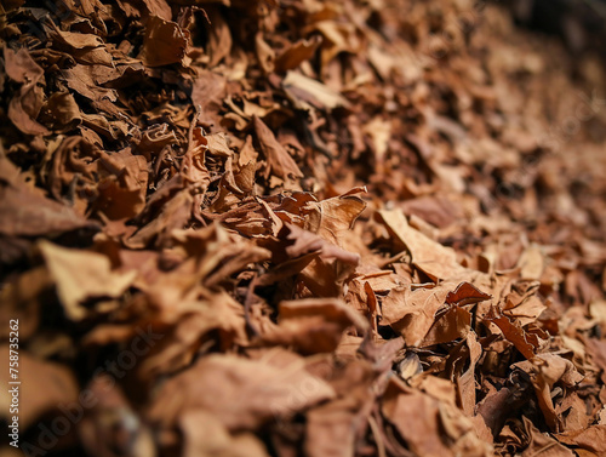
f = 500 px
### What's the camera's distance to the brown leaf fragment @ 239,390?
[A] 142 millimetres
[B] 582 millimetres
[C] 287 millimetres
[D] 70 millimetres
A

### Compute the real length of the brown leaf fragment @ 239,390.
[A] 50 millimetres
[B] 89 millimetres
A

